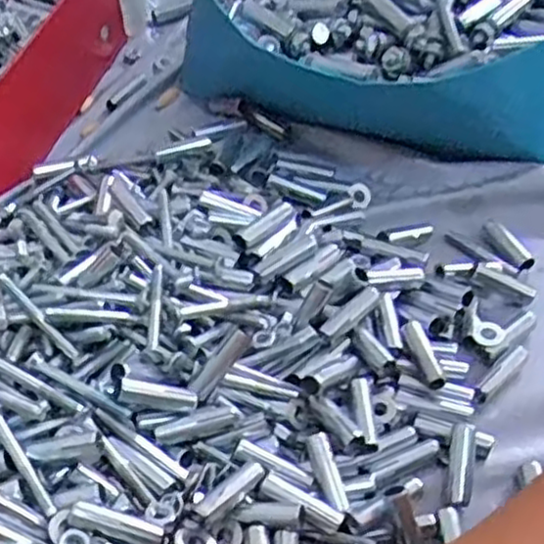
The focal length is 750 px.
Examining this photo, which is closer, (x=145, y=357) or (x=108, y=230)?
(x=145, y=357)

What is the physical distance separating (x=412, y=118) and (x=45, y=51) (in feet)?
0.798

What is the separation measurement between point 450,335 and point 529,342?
0.042 metres

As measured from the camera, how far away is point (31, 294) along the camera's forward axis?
14.46 inches

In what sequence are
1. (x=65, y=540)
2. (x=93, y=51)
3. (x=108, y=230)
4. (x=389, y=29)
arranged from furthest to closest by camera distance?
(x=93, y=51) → (x=389, y=29) → (x=108, y=230) → (x=65, y=540)

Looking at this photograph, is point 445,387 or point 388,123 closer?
point 445,387

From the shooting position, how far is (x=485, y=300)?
17.59 inches

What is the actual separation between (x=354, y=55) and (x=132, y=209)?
0.549ft

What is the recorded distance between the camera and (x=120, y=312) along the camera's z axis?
1.216 feet

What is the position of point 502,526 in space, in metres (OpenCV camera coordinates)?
(0.087, 0.096, 0.276)

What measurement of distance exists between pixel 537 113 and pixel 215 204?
0.680 feet

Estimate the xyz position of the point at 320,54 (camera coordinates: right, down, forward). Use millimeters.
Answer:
(28, -129, 488)

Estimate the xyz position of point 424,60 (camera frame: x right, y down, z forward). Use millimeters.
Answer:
(89, -122, 483)

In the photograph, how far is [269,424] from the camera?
367 millimetres

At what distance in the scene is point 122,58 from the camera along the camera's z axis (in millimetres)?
629

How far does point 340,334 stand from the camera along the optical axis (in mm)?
401

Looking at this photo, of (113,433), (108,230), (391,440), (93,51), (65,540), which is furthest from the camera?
(93,51)

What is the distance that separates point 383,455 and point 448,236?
0.171 metres

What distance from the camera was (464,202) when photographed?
0.487 m

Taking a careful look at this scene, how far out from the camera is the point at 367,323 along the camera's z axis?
41.2cm

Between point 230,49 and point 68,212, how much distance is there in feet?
0.524

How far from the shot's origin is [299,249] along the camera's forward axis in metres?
0.434

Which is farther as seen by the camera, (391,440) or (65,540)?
(391,440)
